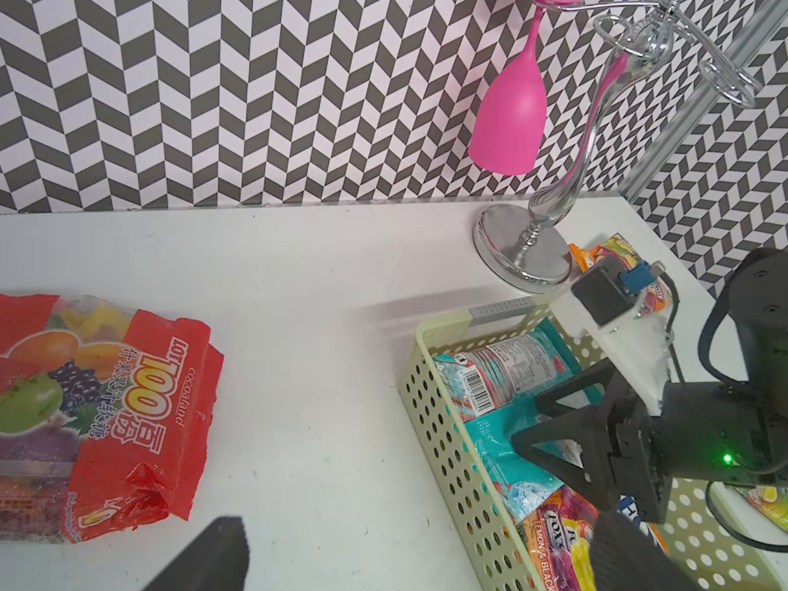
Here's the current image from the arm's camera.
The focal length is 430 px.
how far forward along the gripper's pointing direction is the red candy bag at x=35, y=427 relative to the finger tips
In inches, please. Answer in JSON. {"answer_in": 5.2}
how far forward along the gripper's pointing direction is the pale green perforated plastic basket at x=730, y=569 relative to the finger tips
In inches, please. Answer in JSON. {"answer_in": 6.1}
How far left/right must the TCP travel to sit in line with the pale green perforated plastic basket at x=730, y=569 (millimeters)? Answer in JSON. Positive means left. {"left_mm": -278}
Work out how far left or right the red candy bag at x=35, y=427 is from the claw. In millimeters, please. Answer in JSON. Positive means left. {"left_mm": 217}
